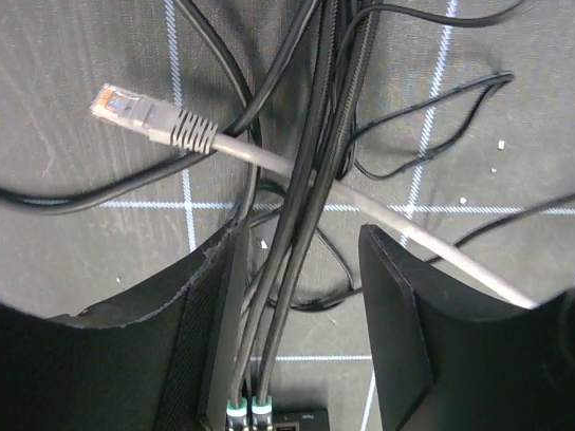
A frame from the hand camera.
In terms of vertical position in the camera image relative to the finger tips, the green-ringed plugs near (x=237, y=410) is further down.
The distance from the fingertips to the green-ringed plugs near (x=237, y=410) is 6 inches.
